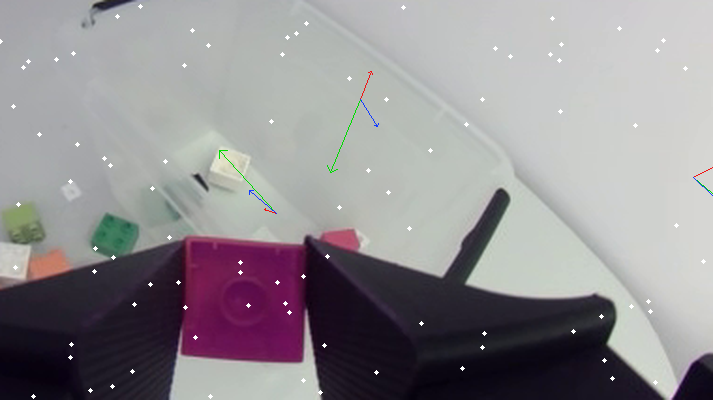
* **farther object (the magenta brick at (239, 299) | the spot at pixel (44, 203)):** The spot at pixel (44, 203)
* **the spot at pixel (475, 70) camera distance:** 55.5 centimetres
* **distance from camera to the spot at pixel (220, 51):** 35.4 centimetres
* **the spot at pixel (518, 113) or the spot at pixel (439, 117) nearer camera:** The spot at pixel (439, 117)
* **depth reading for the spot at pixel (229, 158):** 39.4 centimetres
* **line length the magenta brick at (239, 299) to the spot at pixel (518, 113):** 53.6 centimetres
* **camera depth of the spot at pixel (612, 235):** 55.0 centimetres
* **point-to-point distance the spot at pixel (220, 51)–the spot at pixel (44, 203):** 21.9 centimetres
